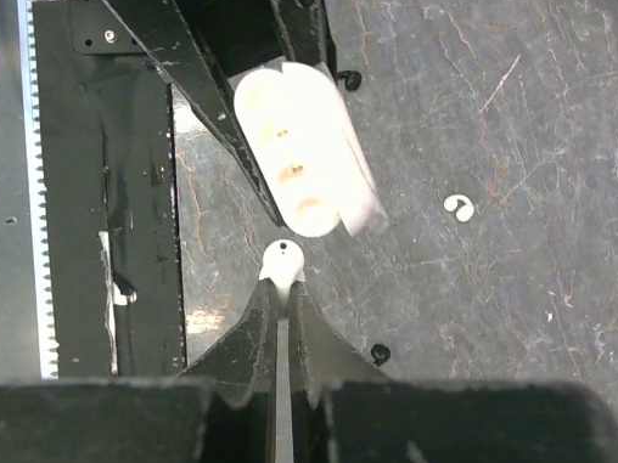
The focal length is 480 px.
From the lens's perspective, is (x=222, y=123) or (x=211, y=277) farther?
(x=211, y=277)

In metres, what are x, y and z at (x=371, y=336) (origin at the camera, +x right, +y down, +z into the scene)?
(0.059, 0.099, 0.452)

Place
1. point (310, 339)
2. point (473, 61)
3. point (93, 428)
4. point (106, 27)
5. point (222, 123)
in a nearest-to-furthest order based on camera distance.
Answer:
1. point (93, 428)
2. point (310, 339)
3. point (222, 123)
4. point (106, 27)
5. point (473, 61)

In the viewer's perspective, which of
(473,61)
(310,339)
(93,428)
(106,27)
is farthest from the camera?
(473,61)

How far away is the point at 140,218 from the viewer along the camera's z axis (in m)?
0.425

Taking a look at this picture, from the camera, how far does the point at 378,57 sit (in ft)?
1.468

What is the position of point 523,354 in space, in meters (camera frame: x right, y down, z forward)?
(0.209, 0.120, 0.469)

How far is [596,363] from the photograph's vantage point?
0.478 metres

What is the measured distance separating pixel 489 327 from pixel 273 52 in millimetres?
371

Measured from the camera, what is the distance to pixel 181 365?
43.2 cm

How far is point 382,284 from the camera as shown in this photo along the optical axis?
452 mm

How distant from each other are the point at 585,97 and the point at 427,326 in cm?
27.2

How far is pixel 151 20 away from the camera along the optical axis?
0.152 meters

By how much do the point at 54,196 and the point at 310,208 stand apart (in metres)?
0.324

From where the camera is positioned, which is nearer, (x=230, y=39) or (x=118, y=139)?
(x=230, y=39)

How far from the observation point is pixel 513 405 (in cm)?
3.4

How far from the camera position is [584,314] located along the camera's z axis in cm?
47.5

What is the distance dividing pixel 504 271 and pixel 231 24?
0.379 m

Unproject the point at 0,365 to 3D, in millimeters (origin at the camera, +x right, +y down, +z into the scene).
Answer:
(-277, 120, 414)

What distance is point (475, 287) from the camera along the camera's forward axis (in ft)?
1.517

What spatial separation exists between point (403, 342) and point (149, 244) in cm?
25.4

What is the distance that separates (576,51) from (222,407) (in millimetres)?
539

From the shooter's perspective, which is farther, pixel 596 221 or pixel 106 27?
pixel 596 221
